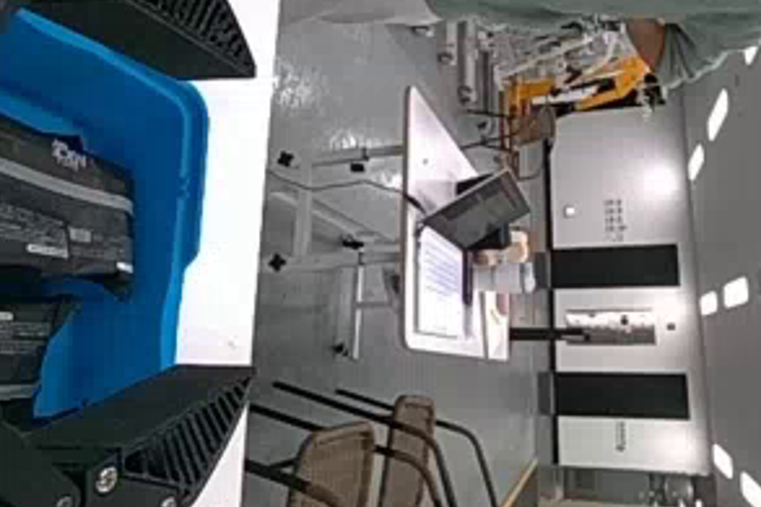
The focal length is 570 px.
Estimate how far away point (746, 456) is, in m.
6.29
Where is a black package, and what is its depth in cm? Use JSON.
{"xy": [19, 326], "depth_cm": 30.3}
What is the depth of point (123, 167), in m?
0.39
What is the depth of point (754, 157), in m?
5.77
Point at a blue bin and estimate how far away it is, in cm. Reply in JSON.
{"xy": [66, 84], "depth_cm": 34.0}
